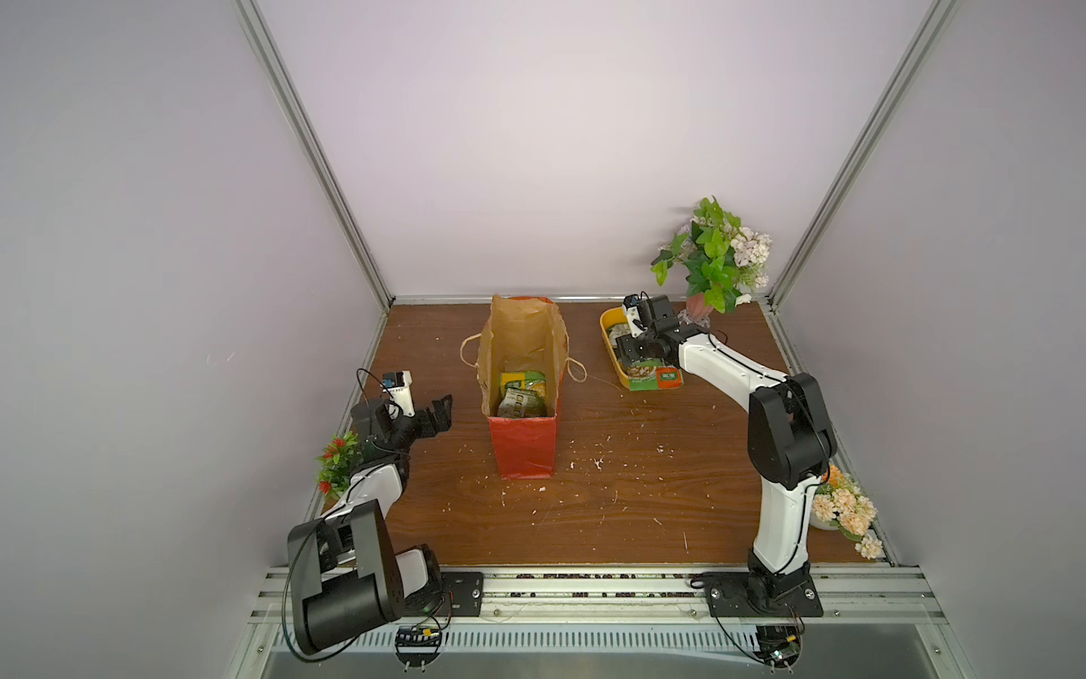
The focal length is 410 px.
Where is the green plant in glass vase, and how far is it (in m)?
(715, 249), 0.888 m
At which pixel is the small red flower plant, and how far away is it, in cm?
(341, 456), 75.7 cm
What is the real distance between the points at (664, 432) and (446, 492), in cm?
50.7
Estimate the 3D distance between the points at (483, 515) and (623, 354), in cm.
45.2
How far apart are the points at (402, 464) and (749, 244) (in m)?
0.84
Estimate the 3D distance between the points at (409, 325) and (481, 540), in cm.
64.1
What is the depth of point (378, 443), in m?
0.69
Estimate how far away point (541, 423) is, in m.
0.71
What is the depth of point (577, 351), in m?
1.12
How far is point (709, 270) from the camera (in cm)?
85.9
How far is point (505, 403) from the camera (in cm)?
92.9
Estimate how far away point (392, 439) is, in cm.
74.3
